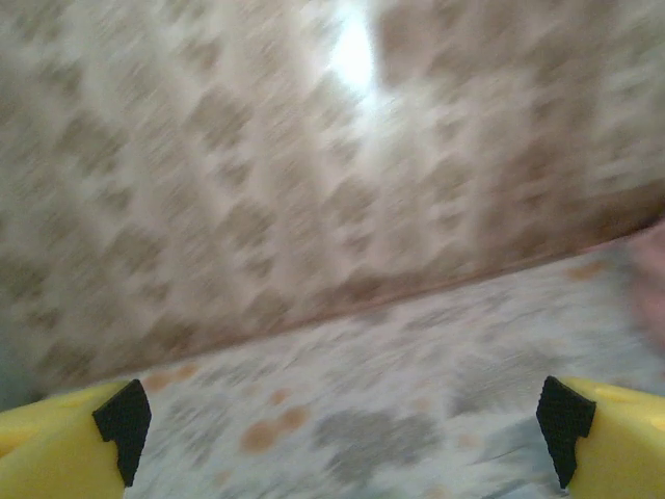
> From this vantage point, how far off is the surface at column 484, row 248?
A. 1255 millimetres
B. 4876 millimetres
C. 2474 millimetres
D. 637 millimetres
D
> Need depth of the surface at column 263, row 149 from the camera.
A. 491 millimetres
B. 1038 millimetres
A
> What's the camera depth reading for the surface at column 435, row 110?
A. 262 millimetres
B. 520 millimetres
B
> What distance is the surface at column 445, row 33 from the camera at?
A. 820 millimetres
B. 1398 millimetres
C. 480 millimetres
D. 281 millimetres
C
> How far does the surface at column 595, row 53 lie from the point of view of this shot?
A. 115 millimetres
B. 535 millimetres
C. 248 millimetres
B
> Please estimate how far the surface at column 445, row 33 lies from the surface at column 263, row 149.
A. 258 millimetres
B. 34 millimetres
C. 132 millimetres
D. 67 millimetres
A
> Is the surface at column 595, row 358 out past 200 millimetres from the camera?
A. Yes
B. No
A
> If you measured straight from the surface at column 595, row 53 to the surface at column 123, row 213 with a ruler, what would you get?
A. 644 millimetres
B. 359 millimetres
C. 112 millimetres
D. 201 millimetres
A
